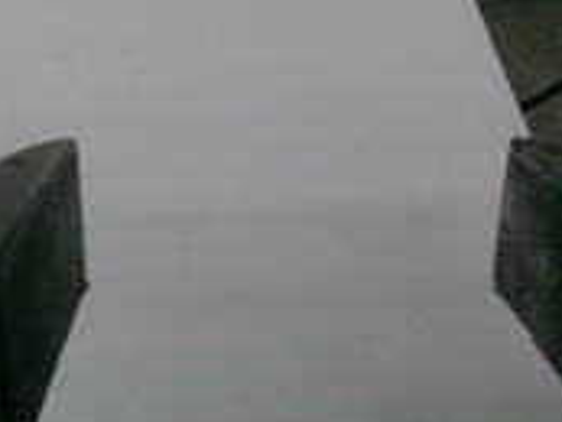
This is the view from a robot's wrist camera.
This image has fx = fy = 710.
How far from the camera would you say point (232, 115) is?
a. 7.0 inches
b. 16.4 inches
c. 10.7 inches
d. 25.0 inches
a
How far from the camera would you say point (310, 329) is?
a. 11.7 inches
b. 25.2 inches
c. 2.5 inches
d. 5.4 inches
d
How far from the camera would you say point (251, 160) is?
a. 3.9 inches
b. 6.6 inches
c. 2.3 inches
b
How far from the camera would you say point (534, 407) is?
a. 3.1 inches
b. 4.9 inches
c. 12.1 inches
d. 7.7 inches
b
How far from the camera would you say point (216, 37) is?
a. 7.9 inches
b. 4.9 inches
a
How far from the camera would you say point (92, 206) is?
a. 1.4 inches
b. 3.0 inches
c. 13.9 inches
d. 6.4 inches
d
